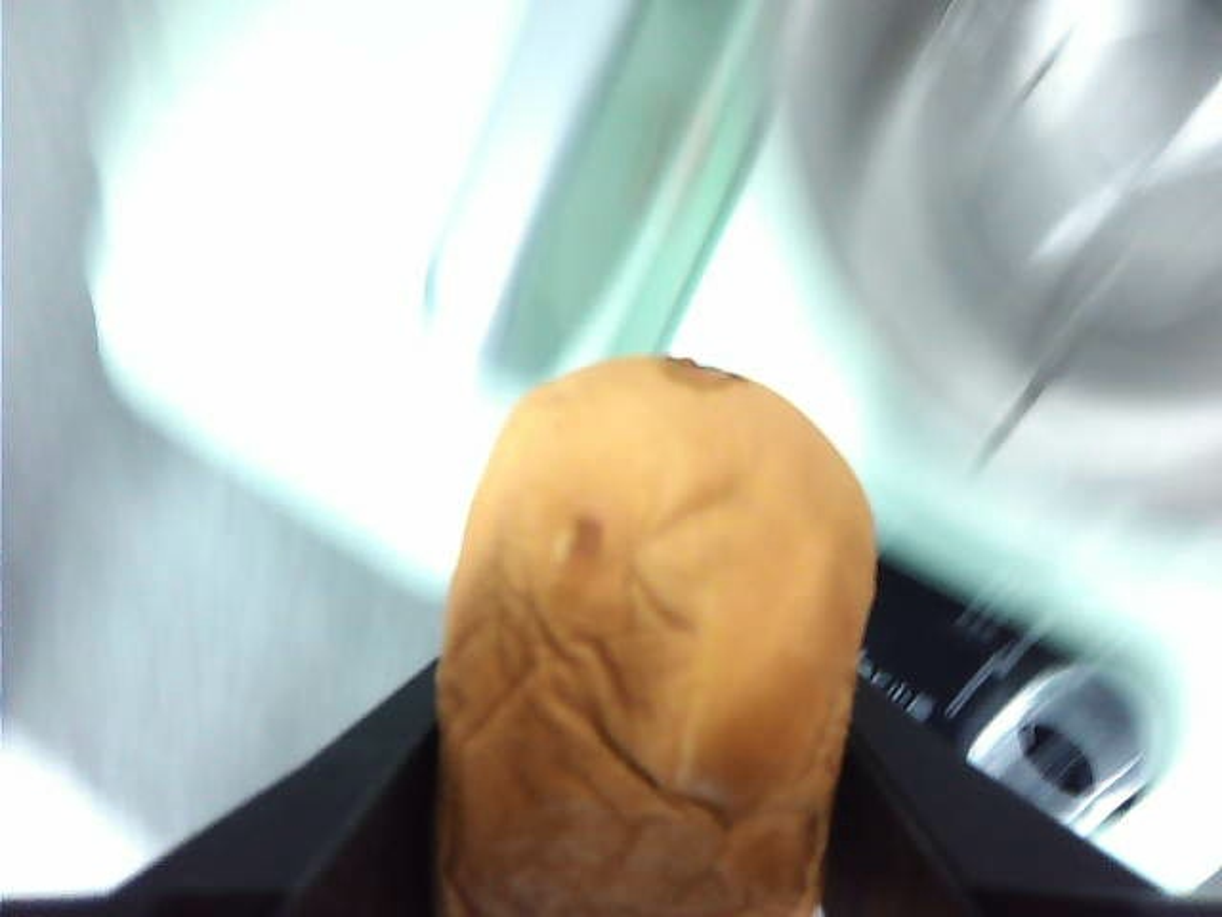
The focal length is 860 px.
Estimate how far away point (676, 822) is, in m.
0.08
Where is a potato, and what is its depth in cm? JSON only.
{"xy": [659, 640], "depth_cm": 7.9}
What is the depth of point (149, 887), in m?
0.07
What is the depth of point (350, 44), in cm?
22.4
